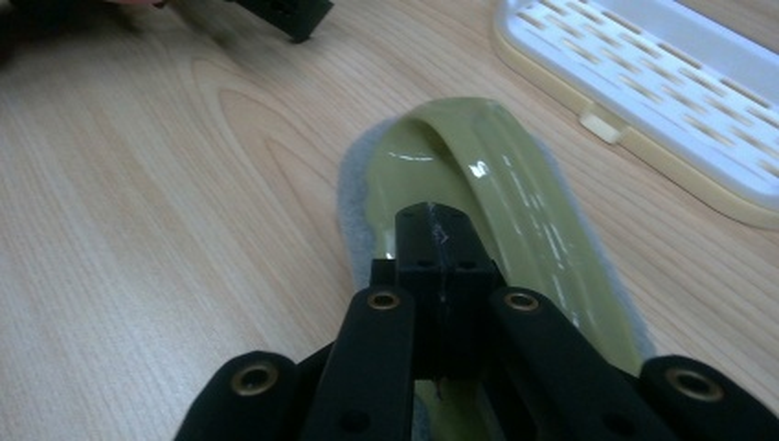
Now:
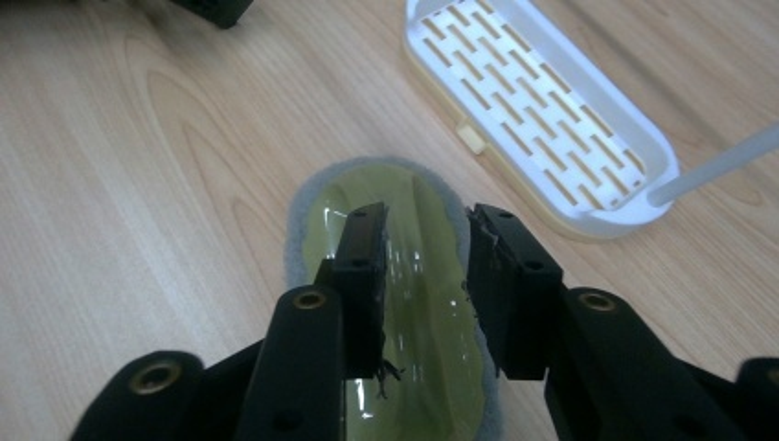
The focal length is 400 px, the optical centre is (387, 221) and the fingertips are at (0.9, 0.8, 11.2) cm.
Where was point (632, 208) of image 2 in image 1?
out of view
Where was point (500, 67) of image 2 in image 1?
[614, 49]
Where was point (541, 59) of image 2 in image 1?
[656, 39]
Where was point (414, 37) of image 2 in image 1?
[515, 27]
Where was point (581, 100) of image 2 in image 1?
[718, 73]
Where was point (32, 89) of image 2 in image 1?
[90, 117]
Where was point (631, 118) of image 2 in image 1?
out of view
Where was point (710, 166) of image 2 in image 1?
out of view
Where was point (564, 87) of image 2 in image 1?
[693, 63]
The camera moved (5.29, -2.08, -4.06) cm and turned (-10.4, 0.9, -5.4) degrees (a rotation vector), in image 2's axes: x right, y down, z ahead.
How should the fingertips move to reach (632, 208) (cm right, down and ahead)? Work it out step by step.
Same point in image 1: out of view, so can't triangulate
Depth by eye ≈ 17.6 cm
Right of the camera = (x - centre x) × depth / focal length = (632 - 387) × 17.6 / 400 = 10.8 cm
Down from the camera = (y - centre y) × depth / focal length = (208 - 221) × 17.6 / 400 = -0.6 cm
From the fingertips = (right, down, depth) - fingertips = (10.8, -0.6, 17.6) - (0.9, 0.8, 11.2) = (9.9, -1.4, 6.4) cm
Would closing now pinch that exact spot? no
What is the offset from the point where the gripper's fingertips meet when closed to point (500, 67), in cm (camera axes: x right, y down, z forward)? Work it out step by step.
Same point in image 1: (614, 49)
Lens distortion: small
Corrected for the turn = (614, 49) rotated by (10.4, -0.9, 5.4) degrees = (647, -18)
Shift in x = 647 - 500 = 147 px
Pixels from centre = 647 - 387 = 260 px
Depth = (focal length × move right - pixels from centre × move ahead) / shift = (400 × 5.29 - 260 × (-4.06)) / 147 = (2116 - (-1055.6)) / 147 = 3171.6 / 147 = 21.6 cm
Right of the camera = (x - centre x) × depth / focal length = (500 - 387) × 21.6 / 400 = 6.1 cm
Down from the camera = (y - centre y) × depth / focal length = (67 - 221) × 21.6 / 400 = -8.3 cm
From the fingertips = (right, down, depth) - fingertips = (6.1, -8.3, 21.6) - (0.9, 0.8, 11.2) = (5.2, -9.1, 10.4) cm
Would closing now pinch that exact spot? no
